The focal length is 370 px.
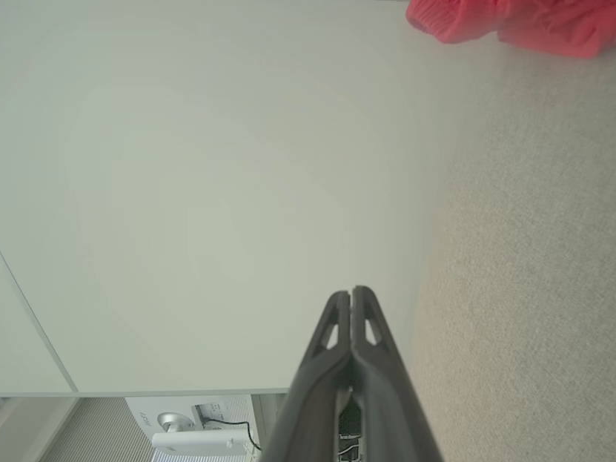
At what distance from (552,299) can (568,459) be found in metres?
0.09

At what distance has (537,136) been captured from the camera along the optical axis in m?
0.20

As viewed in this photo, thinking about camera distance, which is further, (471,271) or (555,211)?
(471,271)

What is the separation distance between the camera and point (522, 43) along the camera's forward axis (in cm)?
21.1

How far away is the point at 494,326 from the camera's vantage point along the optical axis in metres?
0.26

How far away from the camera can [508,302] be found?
0.776ft

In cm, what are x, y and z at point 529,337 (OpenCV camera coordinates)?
(13.8, 6.7, 21.2)

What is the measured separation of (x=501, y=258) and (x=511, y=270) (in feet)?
0.05

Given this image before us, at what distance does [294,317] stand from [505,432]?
0.61 metres

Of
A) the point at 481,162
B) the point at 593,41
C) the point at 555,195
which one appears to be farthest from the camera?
the point at 481,162

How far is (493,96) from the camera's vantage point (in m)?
0.27

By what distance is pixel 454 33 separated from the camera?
0.18 m

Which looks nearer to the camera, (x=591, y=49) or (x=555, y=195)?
(x=591, y=49)

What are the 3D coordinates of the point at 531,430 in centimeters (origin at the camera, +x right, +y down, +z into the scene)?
(14.0, 12.6, 21.1)

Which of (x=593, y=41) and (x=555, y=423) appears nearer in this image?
(x=593, y=41)

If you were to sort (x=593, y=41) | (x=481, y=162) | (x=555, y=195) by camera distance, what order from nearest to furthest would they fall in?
(x=593, y=41) → (x=555, y=195) → (x=481, y=162)

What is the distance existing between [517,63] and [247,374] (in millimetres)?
906

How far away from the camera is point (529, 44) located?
203 millimetres

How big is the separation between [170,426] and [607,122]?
1.48 metres

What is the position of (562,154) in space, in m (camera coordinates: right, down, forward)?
(0.136, -0.041, 0.180)

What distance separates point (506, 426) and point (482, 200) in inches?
6.70

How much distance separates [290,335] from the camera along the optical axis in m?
0.86

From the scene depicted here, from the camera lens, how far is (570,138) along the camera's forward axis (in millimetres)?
174
